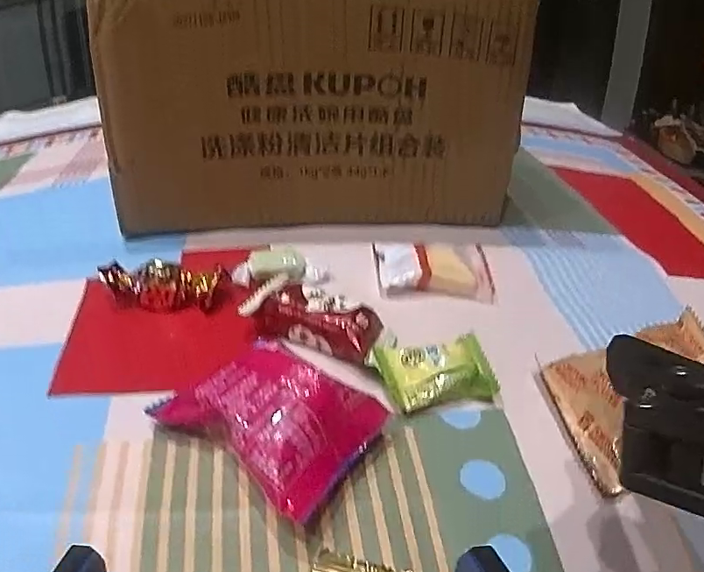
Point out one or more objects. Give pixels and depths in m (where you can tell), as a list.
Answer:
- pale green candy [283, 264]: 0.259 m
- red-gold candy [160, 284]: 0.232 m
- dark red bar [318, 326]: 0.212 m
- green pack [433, 370]: 0.199 m
- clear-bagged cake [432, 269]
- pink pack [278, 427]: 0.151 m

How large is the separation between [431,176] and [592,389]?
6.19 inches

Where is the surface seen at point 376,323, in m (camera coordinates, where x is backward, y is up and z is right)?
(-0.222, -0.015, 0.010)

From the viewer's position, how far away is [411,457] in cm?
17.7

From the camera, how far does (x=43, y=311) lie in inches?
9.18

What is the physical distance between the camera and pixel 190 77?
24.8cm

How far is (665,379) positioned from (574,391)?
0.09 metres

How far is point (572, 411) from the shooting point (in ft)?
0.64

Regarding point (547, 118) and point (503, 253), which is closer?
point (503, 253)

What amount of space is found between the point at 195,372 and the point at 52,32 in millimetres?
1494

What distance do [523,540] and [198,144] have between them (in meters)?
0.24

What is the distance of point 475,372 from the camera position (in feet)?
0.66

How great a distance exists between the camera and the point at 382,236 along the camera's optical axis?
309 millimetres

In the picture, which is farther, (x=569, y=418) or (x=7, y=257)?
(x=7, y=257)

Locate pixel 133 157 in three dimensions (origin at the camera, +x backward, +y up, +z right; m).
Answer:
(-0.265, 0.073, -0.112)

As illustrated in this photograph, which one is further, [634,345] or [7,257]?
[7,257]

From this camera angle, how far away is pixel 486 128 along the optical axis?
0.29 m

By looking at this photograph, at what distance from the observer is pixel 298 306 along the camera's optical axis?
216 mm
